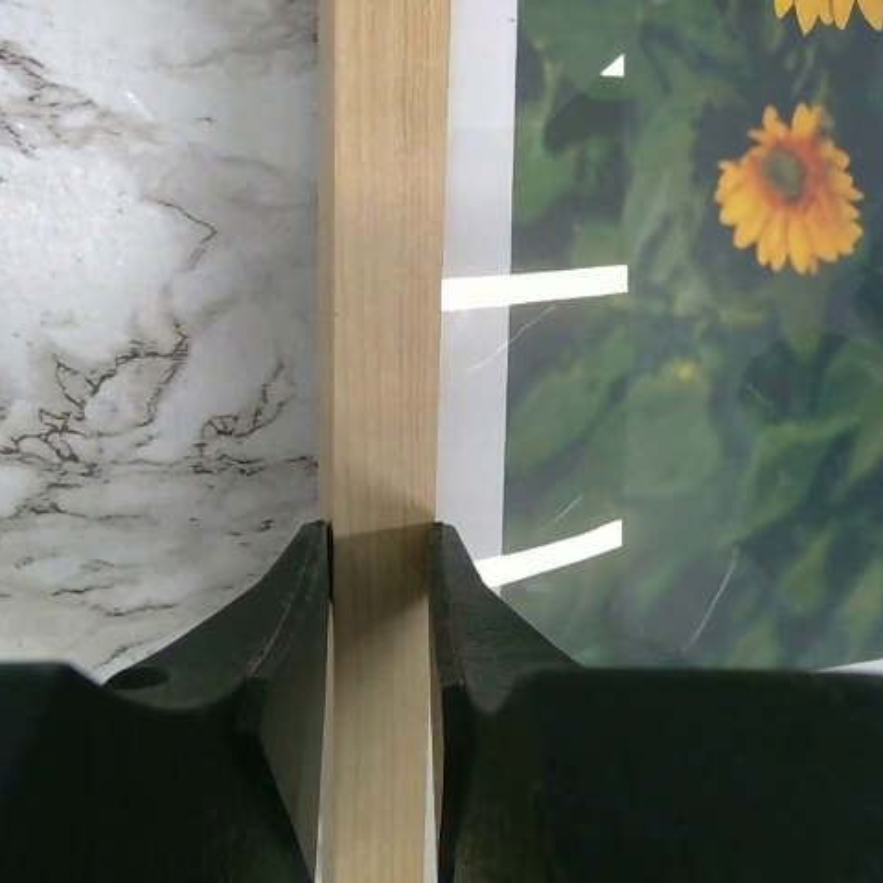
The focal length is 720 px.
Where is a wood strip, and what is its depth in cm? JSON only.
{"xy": [385, 50], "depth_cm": 12.7}
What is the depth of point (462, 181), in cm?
16.7
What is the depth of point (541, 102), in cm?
16.8
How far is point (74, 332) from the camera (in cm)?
16.7
